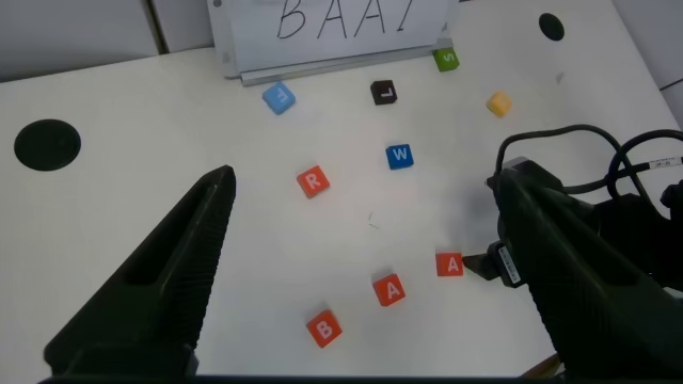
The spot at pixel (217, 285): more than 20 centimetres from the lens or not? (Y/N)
Y.
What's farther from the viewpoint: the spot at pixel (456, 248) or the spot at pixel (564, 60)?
The spot at pixel (564, 60).
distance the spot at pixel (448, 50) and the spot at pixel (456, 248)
About 29.8 centimetres.
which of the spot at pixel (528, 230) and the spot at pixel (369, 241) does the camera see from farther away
The spot at pixel (369, 241).
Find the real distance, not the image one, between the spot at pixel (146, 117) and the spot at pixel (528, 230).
About 42.1 centimetres.
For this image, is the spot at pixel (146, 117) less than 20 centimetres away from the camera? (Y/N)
N.
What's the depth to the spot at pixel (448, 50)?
About 52.5 centimetres.
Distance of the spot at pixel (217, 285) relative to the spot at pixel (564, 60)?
About 68.9 centimetres.
